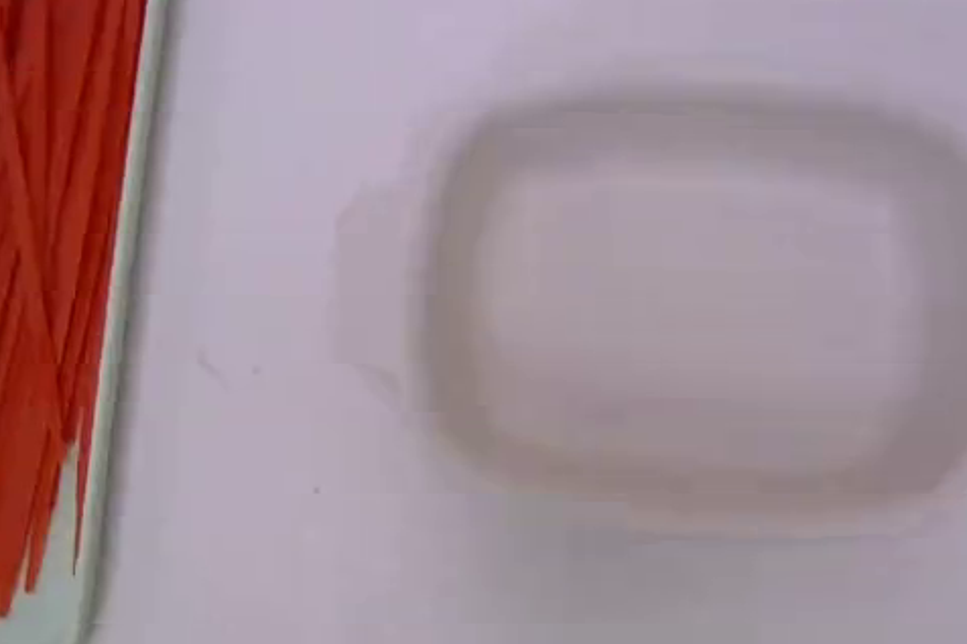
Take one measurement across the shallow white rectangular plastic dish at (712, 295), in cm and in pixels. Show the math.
Real size ≈ 14.5 cm
Edges: (711, 88), (711, 517)
Size in pixels = 517 − 88 = 429 px
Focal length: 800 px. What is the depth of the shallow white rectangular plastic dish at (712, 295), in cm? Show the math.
Depth = focal length × real size ÷ size in pixels = 800 × 14.5 ÷ 429 = 27.0 cm
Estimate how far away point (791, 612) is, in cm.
28.5
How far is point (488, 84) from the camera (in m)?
0.297
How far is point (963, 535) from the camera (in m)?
0.283
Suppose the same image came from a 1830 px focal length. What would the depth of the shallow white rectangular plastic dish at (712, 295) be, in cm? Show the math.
Depth = focal length × real size ÷ size in pixels = 1830 × 14.5 ÷ 429 = 61.9 cm
